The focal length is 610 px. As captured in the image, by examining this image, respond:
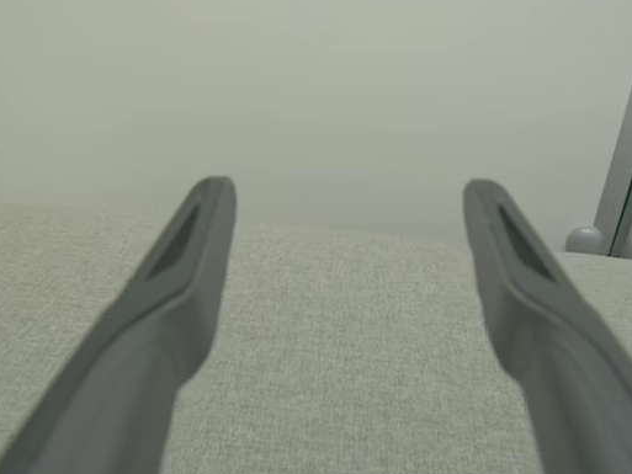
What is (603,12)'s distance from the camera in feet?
1.907

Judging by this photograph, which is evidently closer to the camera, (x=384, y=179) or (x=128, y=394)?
(x=128, y=394)

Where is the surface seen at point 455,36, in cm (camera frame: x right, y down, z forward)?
(15.0, -21.5, 61.8)

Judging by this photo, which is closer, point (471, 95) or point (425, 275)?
point (425, 275)

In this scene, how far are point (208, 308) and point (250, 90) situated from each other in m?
0.627

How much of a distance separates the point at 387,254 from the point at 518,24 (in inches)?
13.42

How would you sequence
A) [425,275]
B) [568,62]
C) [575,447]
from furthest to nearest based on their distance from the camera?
[568,62] > [425,275] > [575,447]

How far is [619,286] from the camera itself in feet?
1.281

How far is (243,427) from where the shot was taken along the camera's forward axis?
27.3 cm

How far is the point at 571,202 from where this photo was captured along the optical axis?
2.285 feet

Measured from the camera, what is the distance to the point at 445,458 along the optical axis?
260 millimetres

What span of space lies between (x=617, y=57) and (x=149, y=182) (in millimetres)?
570

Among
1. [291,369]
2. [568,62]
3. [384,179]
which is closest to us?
[291,369]

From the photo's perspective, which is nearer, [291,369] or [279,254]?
[291,369]

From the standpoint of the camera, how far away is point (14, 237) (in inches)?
16.83

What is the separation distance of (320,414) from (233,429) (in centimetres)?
3.8

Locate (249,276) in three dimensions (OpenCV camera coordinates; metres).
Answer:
(-0.040, 0.023, 0.381)

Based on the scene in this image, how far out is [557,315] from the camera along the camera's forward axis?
0.076 metres

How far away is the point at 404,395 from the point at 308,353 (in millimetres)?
53

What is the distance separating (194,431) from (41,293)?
147mm

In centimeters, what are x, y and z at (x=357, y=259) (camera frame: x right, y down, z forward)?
(2.9, 1.4, 40.7)

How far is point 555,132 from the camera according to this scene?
65.6cm

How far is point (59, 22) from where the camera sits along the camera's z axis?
0.680m
